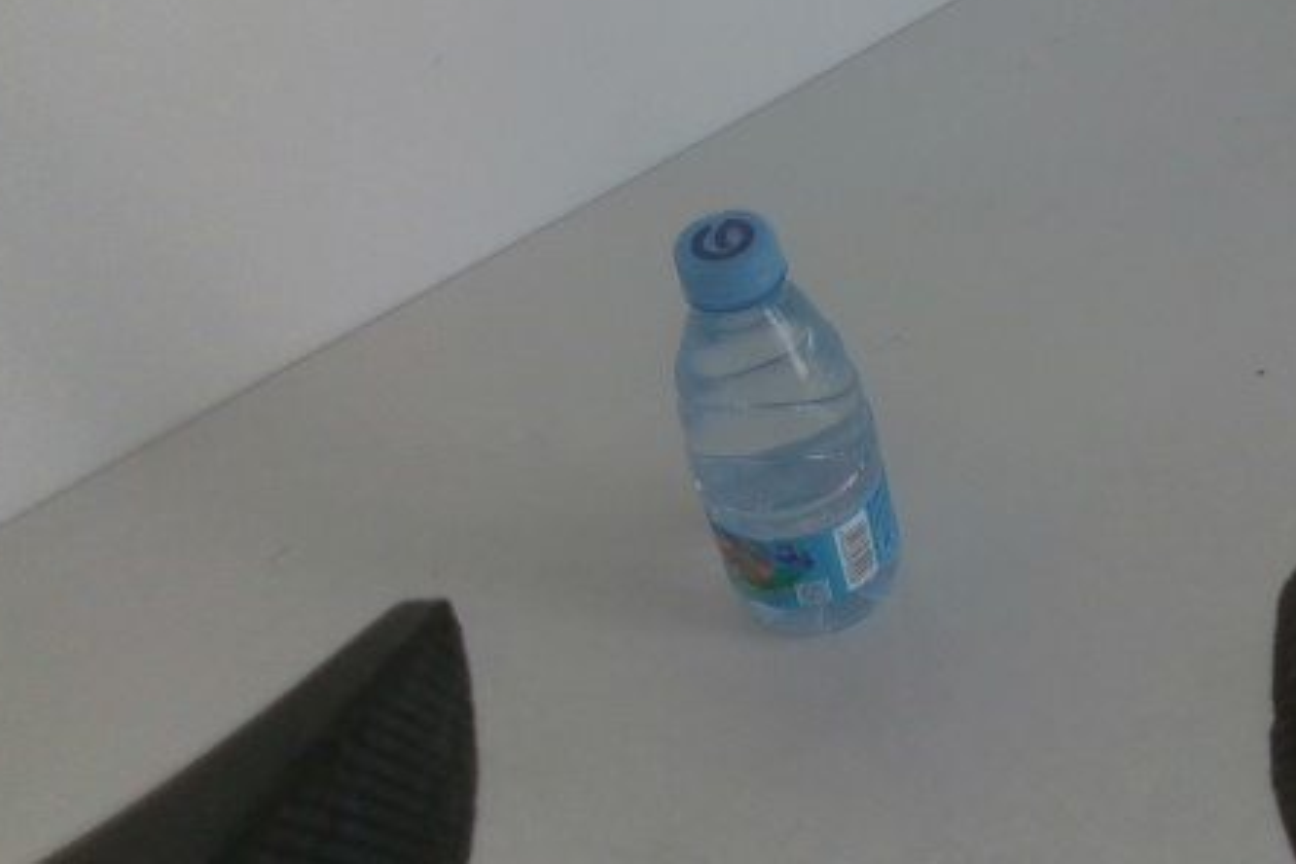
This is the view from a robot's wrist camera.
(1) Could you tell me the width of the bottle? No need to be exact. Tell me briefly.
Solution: 6 centimetres wide.
